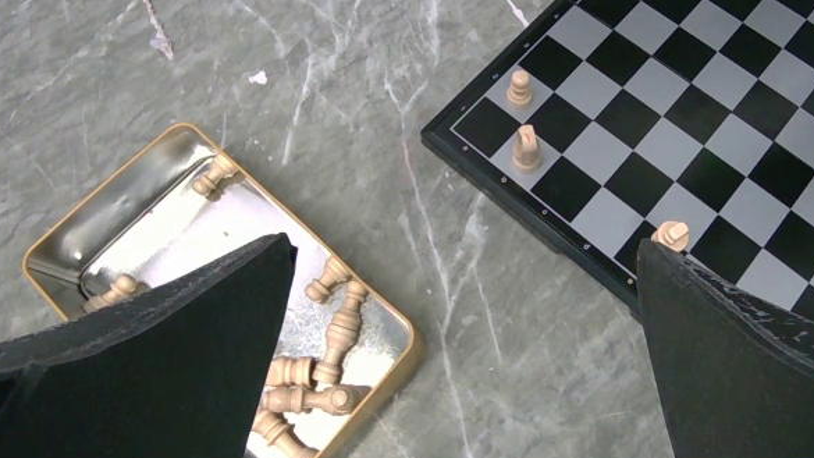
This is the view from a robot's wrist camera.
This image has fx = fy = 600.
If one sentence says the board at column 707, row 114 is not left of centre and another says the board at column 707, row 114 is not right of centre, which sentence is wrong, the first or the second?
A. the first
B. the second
B. the second
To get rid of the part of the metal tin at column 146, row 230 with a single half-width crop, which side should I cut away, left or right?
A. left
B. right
A. left
